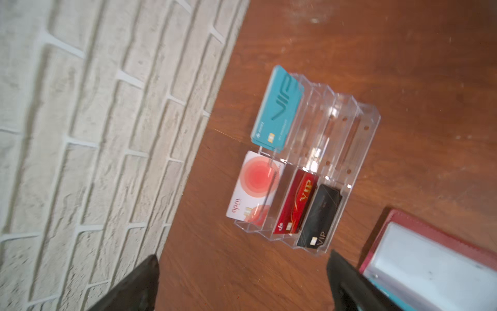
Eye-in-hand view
> Which way is the black card at (327, 198) from the fingertips, left or right, and how far?
A: left: 0.11m
B: right: 0.11m
B
> How far away along the pointing direction is the black card at (327, 198) from the gripper fingertips?
A: 0.13m
B: 0.27m
A
> Tell me the sideways offset of the teal credit card at (283, 93) relative to the end effector.
A: left: 0.05m
B: right: 0.05m
B
> Exercise: find the lateral displacement from the fingertips to the red VIP card at (302, 187).
A: left: 0.08m
B: right: 0.08m
B
